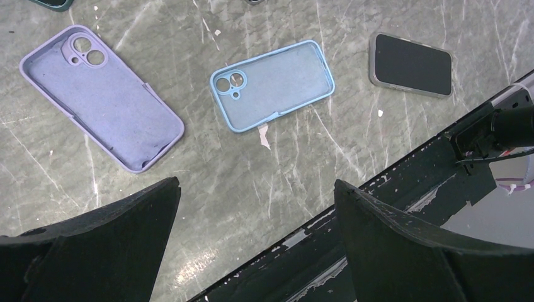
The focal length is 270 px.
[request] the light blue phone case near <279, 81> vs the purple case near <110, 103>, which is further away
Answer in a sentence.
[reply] Measured from the camera, the farther of the light blue phone case near <279, 81> and the purple case near <110, 103> is the light blue phone case.
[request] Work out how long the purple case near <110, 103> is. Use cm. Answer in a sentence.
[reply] From one end to the other, the purple case near <110, 103> is roughly 15.3 centimetres.
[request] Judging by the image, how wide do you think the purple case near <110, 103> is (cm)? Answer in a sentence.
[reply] A grasp on the purple case near <110, 103> requires a jaw opening of about 7.7 centimetres.
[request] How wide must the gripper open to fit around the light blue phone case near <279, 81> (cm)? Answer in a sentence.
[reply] The light blue phone case near <279, 81> is approximately 7.7 centimetres in width.
